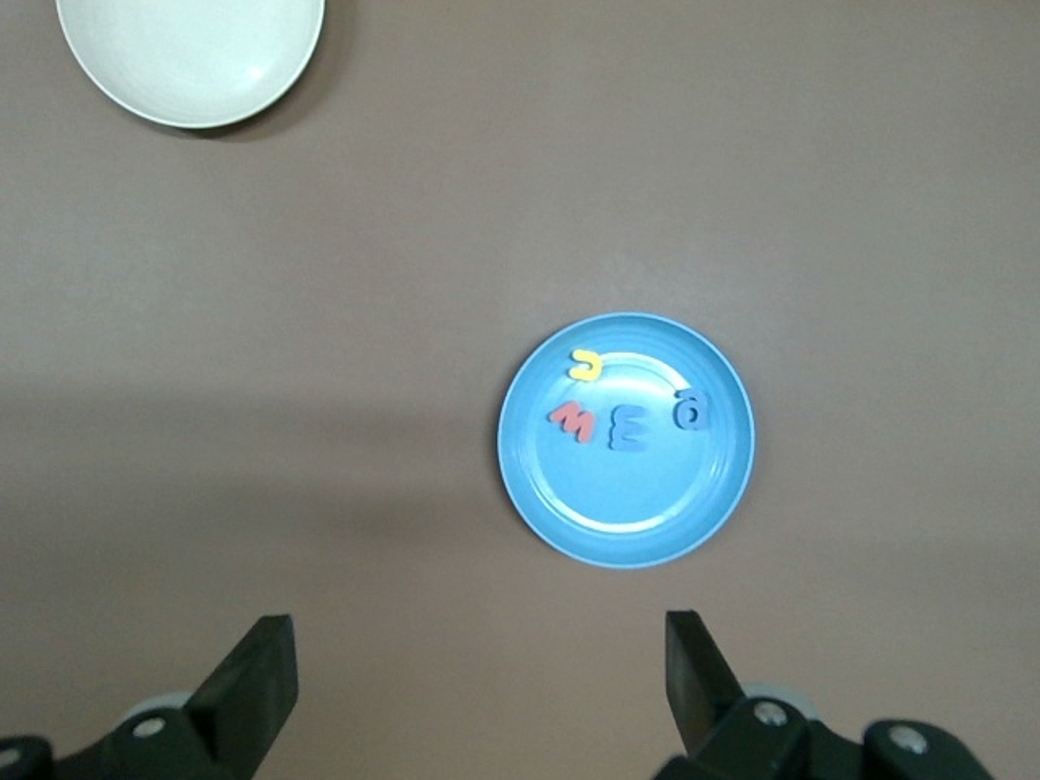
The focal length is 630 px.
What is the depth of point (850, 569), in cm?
51.1
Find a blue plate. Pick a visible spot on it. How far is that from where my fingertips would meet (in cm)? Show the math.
Where the fingertips would meet: at (482, 621), depth ≈ 16.4 cm
Blue plate: at (626, 423), depth ≈ 49.6 cm
Ahead = object depth - fingertip depth = 49.6 - 16.4 = 33.2 cm
Right of the fingertips ≈ 9.2 cm
Down from the fingertips ≈ -3.6 cm
Total distance = √(ahead² + right² + down²) = √(33.2² + 9.2² + (-3.6)²) = 34.6 cm
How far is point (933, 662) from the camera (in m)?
0.515
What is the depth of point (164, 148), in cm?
49.2
